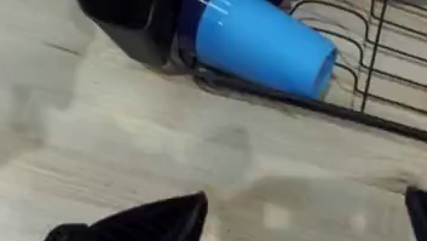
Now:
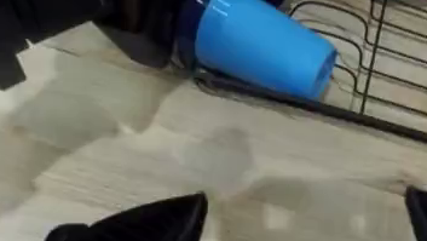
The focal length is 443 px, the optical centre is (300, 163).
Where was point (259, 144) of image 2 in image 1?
[259, 143]
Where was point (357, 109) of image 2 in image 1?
[358, 108]
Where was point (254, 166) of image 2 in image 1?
[255, 165]
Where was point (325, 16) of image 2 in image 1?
[326, 14]
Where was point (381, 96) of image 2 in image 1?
[382, 95]
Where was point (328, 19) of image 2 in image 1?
[328, 18]
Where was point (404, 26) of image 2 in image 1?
[405, 24]
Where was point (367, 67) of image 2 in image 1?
[367, 65]
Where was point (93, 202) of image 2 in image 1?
[93, 201]
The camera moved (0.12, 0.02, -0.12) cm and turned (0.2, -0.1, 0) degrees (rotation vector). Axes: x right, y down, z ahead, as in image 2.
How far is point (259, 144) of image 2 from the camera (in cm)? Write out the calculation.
In image 1: (259, 143)
Lens distortion: small
With the camera's turn undone = (259, 143) rotated by (-0.2, 0.1, 0) degrees = (260, 145)
Disparity in x = 260 - 259 = 1 px, too small to triangulate
Estimated depth ≈ 44.6 cm
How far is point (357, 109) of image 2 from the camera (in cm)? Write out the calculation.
In image 1: (358, 108)
Lens distortion: small
With the camera's turn undone = (358, 108) rotated by (-0.2, 0.1, 0) degrees = (359, 110)
Disparity in x = 359 - 357 = 2 px, too small to triangulate
Estimated depth ≈ 46.2 cm
